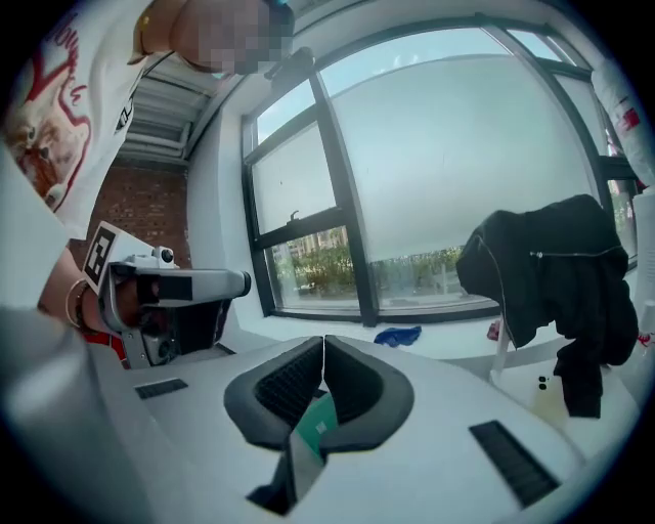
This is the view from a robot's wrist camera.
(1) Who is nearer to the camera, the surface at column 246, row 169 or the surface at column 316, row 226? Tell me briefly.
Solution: The surface at column 316, row 226, I think.
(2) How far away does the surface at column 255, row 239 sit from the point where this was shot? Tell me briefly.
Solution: It's about 51 inches away.
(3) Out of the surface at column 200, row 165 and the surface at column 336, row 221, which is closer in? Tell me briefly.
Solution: The closer one is the surface at column 336, row 221.
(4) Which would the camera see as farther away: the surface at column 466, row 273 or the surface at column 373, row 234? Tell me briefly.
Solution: The surface at column 373, row 234, it's more distant.
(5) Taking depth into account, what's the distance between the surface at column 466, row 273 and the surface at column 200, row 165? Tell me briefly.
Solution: About 94 inches, straight-line.
